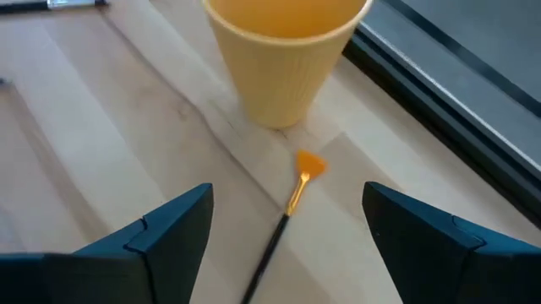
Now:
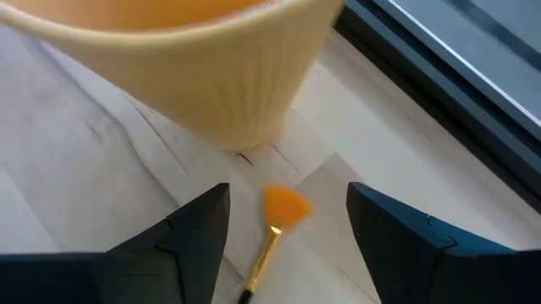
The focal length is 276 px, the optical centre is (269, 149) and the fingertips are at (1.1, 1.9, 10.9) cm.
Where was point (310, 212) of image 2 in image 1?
[328, 169]
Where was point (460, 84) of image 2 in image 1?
[440, 103]
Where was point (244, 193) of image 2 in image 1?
[282, 155]
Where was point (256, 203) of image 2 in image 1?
[290, 161]
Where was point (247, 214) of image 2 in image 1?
[284, 168]
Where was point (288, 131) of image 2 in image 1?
[312, 118]
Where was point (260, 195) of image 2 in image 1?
[293, 156]
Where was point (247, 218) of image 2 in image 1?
[283, 170]
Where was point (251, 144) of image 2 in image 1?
[287, 124]
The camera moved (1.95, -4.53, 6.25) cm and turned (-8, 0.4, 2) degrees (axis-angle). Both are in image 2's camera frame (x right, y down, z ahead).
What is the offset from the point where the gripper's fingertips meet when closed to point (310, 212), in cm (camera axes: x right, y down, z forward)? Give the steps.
Match in image 1: (328, 169)
Lens distortion: small
With the camera's turn undone = (328, 169) rotated by (8, -0.4, -2) degrees = (326, 128)
Shift in y = 128 − 212 = -84 px
Pixels from centre = 128 − 149 = -21 px
Depth = (focal length × move down − pixels from centre × move ahead) ÷ shift = (276 × (-4.53) − (-21) × 6.25) ÷ (-84) = (-1250.28 − (-131.25)) ÷ (-84) = -1119.03 ÷ (-84) = 13.3 cm
Right of the camera = (x − centre x) × depth ÷ focal length = (310 − 269) × 13.3 ÷ 276 = 2.0 cm
Down from the camera = (y − centre y) × depth ÷ focal length = (212 − 149) × 13.3 ÷ 276 = 3.0 cm
From the fingertips = (right, down, depth) − fingertips = (2.0, 3.0, 13.3) − (1.1, 1.9, 10.9) = (0.9, 1.1, 2.4) cm
Between the fingers? no
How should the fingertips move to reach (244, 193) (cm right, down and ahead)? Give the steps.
Match in image 1: (282, 155)
Lens distortion: small
With the camera's turn undone = (282, 155) rotated by (8, -0.4, -2) degrees = (280, 116)
Shift in y = 116 − 193 = -77 px
Pixels from centre = 116 − 149 = -33 px
Depth = (focal length × move down − pixels from centre × move ahead) ÷ shift = (276 × (-4.53) − (-33) × 6.25) ÷ (-77) = (-1250.28 − (-206.25)) ÷ (-77) = -1044.03 ÷ (-77) = 13.6 cm
Right of the camera = (x − centre x) × depth ÷ focal length = (244 − 269) × 13.6 ÷ 276 = -1.2 cm
Down from the camera = (y − centre y) × depth ÷ focal length = (193 − 149) × 13.6 ÷ 276 = 2.2 cm
From the fingertips = (right, down, depth) − fingertips = (-1.2, 2.2, 13.6) − (1.1, 1.9, 10.9) = (-2.3, 0.3, 2.7) cm
Between the fingers? no
